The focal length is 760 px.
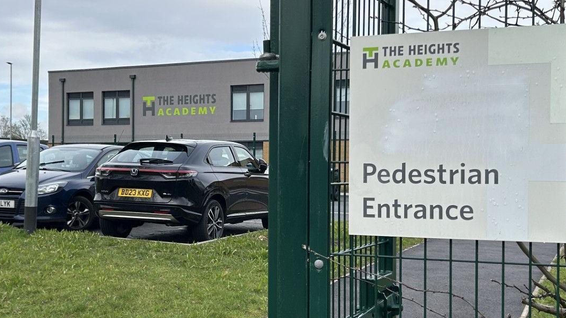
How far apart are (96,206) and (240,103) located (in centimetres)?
2660

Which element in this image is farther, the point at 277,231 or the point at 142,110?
the point at 142,110

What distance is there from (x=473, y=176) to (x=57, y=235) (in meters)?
8.94

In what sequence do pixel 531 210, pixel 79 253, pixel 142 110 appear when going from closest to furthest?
pixel 531 210 < pixel 79 253 < pixel 142 110

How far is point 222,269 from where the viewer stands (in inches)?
342

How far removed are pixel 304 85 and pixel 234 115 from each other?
1401 inches

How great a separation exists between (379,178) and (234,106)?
3569 centimetres

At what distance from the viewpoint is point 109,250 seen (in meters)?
9.36

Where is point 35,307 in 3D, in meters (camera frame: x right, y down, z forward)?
(-2.15, 1.30, 6.55)

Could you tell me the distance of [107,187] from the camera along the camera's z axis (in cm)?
1086

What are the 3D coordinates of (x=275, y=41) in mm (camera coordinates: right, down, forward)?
(-24, -381, 2436)

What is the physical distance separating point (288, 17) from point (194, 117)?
36668 millimetres

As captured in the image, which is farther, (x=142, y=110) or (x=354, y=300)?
(x=142, y=110)

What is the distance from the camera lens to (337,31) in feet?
7.76

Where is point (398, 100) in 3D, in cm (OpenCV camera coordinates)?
(32, -16, 213)

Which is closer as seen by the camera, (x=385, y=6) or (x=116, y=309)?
(x=385, y=6)

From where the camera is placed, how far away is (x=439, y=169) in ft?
6.84

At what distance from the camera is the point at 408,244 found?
10988mm

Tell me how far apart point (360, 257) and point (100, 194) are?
8887mm

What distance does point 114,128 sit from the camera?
40.8 meters

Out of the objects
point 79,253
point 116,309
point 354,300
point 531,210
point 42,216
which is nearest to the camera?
point 531,210

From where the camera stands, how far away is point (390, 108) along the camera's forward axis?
2.13 m

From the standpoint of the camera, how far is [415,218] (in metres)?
2.11
